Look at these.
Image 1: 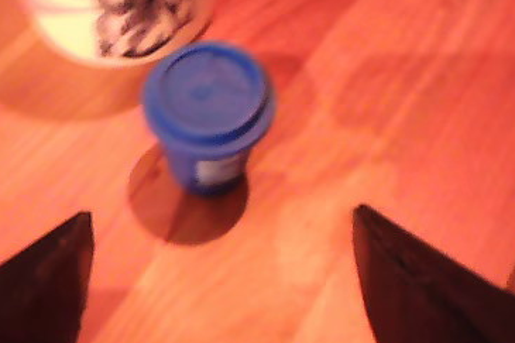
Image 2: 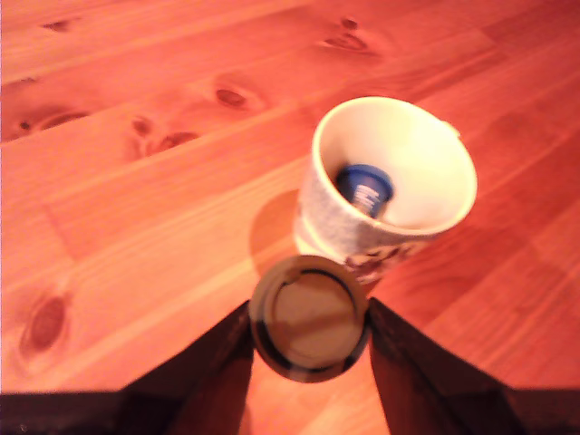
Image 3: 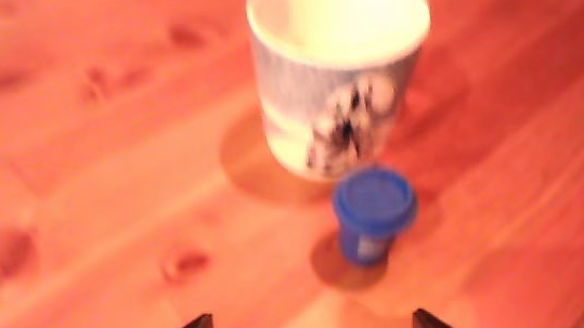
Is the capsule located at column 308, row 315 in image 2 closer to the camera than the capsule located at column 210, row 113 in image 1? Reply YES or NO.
YES.
